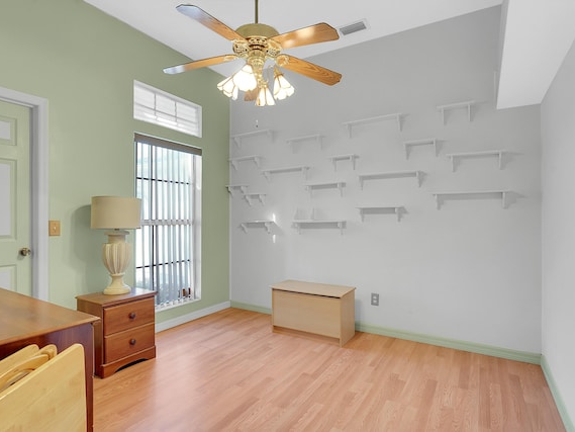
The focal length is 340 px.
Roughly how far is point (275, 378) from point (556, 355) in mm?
1995

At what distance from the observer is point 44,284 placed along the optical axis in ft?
8.98

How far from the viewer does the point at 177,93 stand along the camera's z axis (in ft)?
12.8

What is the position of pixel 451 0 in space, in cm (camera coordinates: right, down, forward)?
(145, -190, 304)

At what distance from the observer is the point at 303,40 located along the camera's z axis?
1.97m

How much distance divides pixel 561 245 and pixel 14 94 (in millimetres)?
4043

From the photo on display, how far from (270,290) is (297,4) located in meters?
3.16

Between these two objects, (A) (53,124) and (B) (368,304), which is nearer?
(A) (53,124)

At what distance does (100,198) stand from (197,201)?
1508 mm

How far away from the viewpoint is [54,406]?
92cm

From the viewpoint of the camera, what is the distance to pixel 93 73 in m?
3.09

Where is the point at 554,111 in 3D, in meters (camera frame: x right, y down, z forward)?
(1.89, -0.74, 2.44)

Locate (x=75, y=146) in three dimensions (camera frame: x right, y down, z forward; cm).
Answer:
(-187, -61, 296)

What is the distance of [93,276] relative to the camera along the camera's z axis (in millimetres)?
3098

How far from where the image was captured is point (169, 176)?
12.9 ft

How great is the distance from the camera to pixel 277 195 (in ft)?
14.1

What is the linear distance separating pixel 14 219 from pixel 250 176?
2571mm

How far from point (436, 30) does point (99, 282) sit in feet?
13.2

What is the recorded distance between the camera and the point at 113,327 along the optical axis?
2.72 meters

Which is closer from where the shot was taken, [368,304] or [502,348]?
[502,348]
